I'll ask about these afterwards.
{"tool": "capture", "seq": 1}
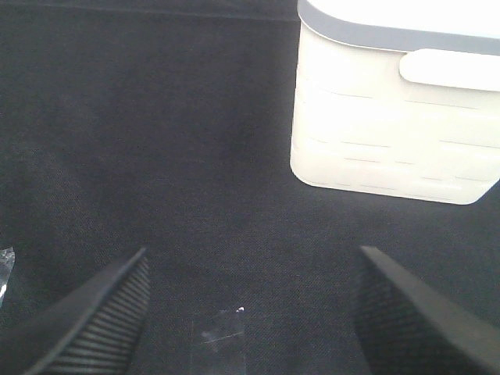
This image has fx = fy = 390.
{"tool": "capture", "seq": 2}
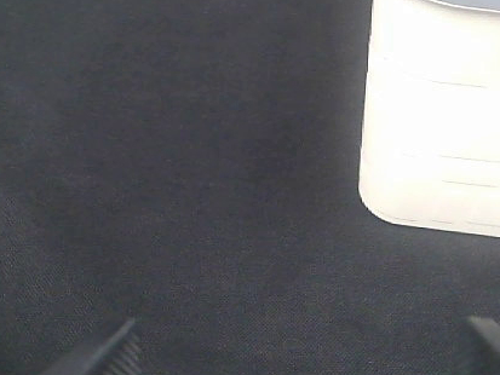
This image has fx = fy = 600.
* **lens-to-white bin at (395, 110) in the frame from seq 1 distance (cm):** 32.5
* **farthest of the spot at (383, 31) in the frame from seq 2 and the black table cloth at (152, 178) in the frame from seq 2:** black table cloth at (152, 178) in the frame from seq 2
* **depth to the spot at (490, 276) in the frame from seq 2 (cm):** 40.2
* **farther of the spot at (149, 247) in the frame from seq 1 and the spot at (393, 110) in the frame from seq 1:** spot at (149, 247) in the frame from seq 1
